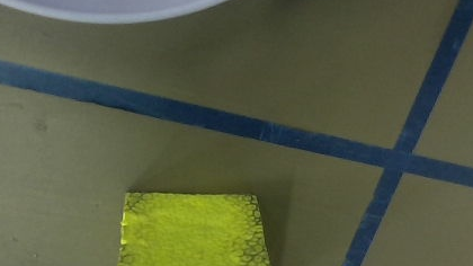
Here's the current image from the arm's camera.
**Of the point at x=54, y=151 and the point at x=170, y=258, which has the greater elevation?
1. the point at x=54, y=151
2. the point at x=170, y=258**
2.

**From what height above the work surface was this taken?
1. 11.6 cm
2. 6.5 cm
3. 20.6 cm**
3.

